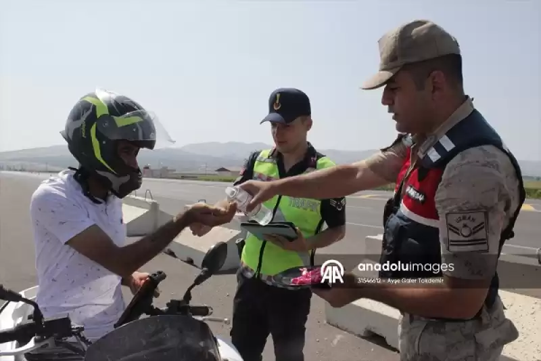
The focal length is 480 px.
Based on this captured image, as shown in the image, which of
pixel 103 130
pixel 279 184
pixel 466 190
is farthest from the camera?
pixel 279 184

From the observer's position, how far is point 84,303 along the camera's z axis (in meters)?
2.55

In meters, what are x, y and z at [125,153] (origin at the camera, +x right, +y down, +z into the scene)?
(-0.82, -0.15, 2.74)

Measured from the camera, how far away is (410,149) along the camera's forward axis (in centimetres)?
267

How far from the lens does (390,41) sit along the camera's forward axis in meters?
2.16

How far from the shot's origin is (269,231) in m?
3.42

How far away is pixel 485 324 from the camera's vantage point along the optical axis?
2.12m

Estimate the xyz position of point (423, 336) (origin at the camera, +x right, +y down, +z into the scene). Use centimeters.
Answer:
(68, 70, 216)

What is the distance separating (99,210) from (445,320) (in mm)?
1849

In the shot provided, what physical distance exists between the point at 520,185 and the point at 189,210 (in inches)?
63.4

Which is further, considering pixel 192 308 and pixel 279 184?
pixel 279 184

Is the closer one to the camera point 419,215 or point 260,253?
point 419,215

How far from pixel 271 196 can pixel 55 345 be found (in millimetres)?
1803

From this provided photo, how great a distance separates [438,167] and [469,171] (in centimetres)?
16

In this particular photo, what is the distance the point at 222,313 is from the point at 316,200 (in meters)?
3.17

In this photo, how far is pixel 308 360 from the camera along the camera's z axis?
15.9 ft

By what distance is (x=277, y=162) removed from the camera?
12.6 ft

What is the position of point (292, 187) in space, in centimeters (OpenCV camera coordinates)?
(15, 5, 341)

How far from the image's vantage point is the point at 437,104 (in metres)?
2.12

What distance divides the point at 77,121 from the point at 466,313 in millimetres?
2195

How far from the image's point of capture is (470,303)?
6.28 ft

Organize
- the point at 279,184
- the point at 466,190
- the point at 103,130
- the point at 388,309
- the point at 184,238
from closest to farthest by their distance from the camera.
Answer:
the point at 466,190
the point at 103,130
the point at 279,184
the point at 388,309
the point at 184,238
